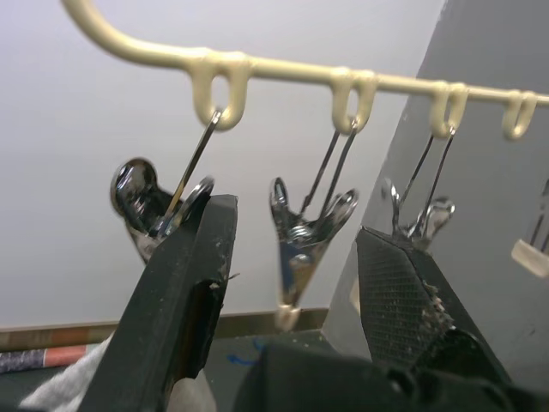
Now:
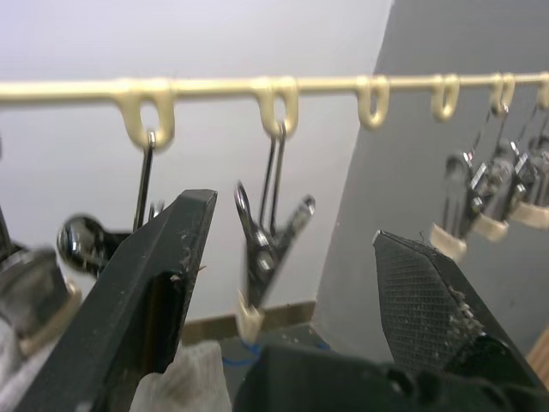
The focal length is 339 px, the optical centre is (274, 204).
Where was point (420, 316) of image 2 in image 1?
on the gripper
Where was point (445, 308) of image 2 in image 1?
on the gripper
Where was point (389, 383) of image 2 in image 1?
on the gripper
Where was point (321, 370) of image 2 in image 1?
on the gripper
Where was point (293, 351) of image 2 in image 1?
on the gripper
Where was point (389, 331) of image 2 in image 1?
on the gripper
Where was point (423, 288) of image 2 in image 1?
on the gripper
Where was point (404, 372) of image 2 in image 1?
on the gripper
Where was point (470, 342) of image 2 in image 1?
on the gripper
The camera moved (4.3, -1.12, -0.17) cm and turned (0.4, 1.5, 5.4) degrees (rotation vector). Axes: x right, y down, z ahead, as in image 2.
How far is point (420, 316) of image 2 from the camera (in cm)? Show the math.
Same point in image 1: it moves with the camera, so can't triangulate
Estimated depth ≈ 7.9 cm
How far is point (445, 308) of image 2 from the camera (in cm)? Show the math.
Same point in image 1: it moves with the camera, so can't triangulate
Estimated depth ≈ 7.1 cm
